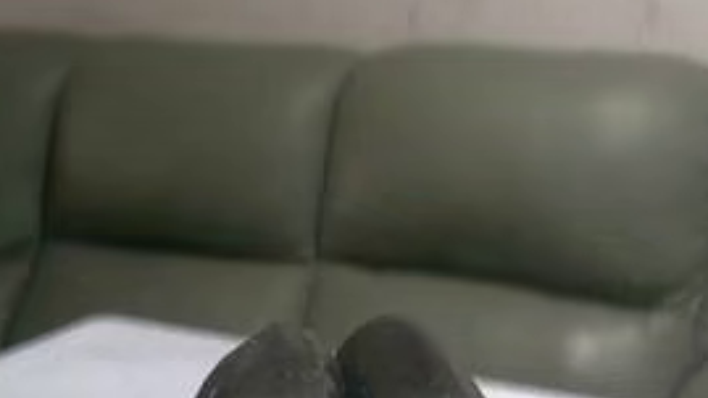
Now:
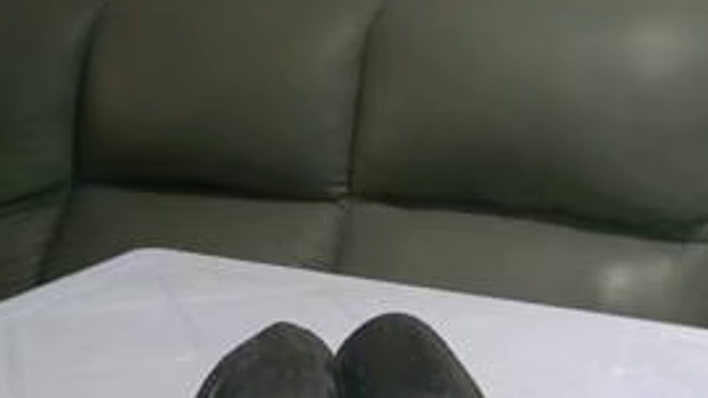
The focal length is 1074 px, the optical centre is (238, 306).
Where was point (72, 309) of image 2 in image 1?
[21, 383]
